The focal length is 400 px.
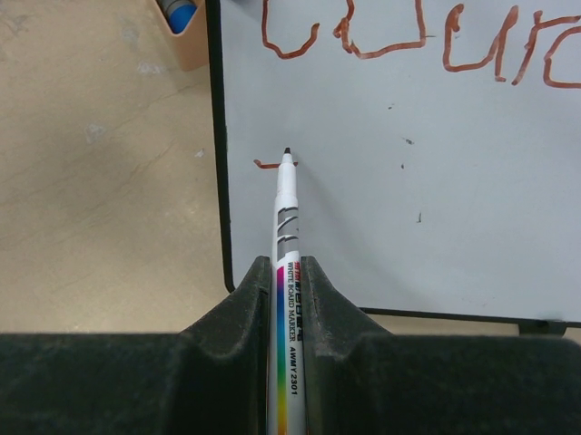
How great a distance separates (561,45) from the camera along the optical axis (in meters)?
0.155

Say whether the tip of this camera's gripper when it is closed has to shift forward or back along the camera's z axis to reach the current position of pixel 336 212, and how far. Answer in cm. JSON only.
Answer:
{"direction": "forward", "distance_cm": 6.4}

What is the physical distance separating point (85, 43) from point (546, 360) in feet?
1.265

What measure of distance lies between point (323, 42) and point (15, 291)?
0.269 meters

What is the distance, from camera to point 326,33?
0.158 meters

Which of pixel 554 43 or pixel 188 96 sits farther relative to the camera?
pixel 188 96

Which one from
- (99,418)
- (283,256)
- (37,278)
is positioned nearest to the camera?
(99,418)

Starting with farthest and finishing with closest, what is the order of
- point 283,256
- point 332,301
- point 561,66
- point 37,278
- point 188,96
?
1. point 188,96
2. point 37,278
3. point 561,66
4. point 283,256
5. point 332,301

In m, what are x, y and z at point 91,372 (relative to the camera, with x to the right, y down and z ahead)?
(-0.016, 0.013, 0.032)

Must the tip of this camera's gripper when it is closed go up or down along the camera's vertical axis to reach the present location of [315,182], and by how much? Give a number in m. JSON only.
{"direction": "up", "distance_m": 0.036}

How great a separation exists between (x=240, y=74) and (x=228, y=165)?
0.047m

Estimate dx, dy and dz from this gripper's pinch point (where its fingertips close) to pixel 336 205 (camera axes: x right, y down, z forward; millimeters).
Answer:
(26, -24, 61)

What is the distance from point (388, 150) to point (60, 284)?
0.244 m

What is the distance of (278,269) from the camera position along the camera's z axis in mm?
133

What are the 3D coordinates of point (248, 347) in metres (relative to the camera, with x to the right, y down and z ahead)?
(-0.007, 0.022, 0.067)

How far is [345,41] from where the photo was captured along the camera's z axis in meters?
0.159

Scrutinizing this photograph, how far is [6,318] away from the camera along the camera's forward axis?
0.271 metres

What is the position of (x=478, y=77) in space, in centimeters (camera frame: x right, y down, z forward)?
(7.9, -5.9, 16.5)

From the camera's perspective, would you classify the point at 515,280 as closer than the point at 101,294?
Yes

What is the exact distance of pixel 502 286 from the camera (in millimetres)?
241

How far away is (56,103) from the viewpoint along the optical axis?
1.029 feet

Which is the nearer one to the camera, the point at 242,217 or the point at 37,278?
the point at 242,217

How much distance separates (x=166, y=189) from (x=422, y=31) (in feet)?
0.702

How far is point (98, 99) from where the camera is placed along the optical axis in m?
0.317

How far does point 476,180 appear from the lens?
0.644 feet

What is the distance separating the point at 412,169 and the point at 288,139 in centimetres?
6.3

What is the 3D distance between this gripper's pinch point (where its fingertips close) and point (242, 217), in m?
0.077
